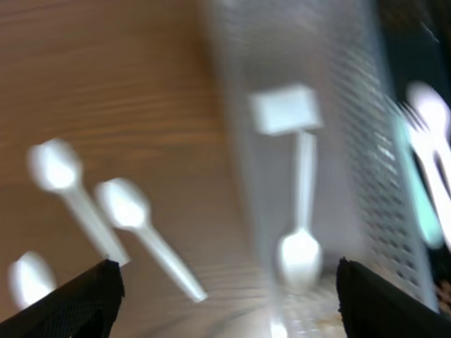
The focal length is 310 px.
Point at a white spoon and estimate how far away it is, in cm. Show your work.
Position in the image: (122, 201)
Opposite edges: (107, 181), (197, 301)
Span in pixels = sqrt((197 - 107)^2 + (301 - 181)^2) = 150 px
Actual span ≈ 16.7 cm
Depth = focal length * actual span / span in pixels = 310 * 16.7 / 150 = 34.5 cm
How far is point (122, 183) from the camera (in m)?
0.343
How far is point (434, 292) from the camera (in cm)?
30.8
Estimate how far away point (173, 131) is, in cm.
34.4
